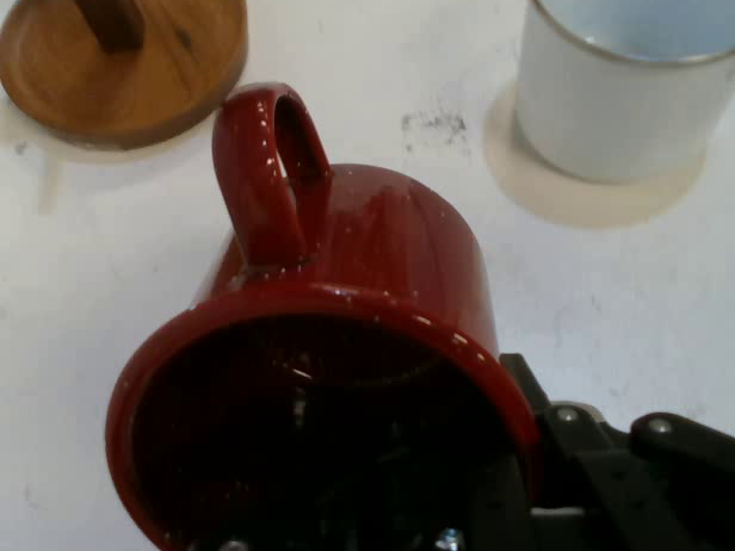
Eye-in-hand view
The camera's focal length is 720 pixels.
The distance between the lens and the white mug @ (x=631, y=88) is 0.286 m.
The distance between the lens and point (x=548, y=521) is 0.110 m.
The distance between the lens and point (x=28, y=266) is 0.382 m.
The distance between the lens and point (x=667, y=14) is 0.356 m.
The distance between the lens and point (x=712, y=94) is 0.293 m.
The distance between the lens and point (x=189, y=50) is 0.412 m.
